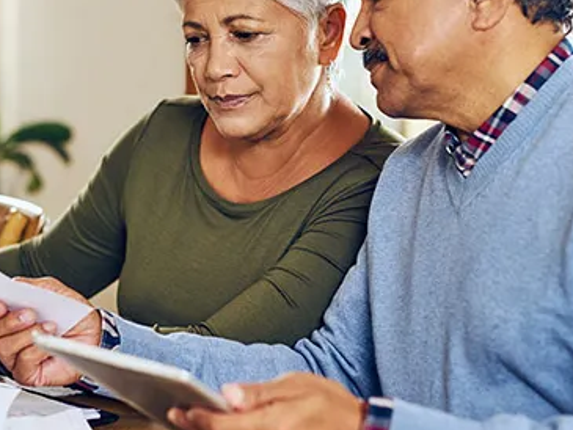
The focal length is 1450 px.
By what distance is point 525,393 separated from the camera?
58.8 inches

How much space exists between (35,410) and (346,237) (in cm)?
56

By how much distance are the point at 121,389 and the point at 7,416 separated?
192 millimetres

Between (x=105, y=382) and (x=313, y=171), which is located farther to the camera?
(x=313, y=171)

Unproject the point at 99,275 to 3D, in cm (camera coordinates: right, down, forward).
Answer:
(-30, 10, 234)

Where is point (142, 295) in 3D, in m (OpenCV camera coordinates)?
(-0.21, 0.12, 2.13)

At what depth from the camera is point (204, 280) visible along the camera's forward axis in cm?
206

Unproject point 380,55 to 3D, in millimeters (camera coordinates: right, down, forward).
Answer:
(105, -177, 1611)

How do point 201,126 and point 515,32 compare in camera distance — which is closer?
point 515,32

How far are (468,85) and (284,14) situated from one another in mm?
484

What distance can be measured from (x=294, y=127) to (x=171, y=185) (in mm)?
229

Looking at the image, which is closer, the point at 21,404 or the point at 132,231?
the point at 21,404

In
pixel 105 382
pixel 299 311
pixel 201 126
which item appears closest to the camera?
pixel 105 382

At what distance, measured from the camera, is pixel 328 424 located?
4.05 feet

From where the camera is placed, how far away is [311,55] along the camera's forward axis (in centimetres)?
203

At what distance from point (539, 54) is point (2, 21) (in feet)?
11.2

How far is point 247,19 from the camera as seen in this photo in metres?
1.97

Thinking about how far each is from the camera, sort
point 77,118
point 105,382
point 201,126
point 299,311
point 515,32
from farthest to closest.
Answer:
1. point 77,118
2. point 201,126
3. point 299,311
4. point 515,32
5. point 105,382

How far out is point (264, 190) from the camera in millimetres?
2069

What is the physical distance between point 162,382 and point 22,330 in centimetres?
51

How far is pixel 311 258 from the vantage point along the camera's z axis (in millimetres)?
1917

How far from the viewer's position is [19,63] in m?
4.63

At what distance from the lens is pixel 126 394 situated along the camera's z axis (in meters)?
1.29
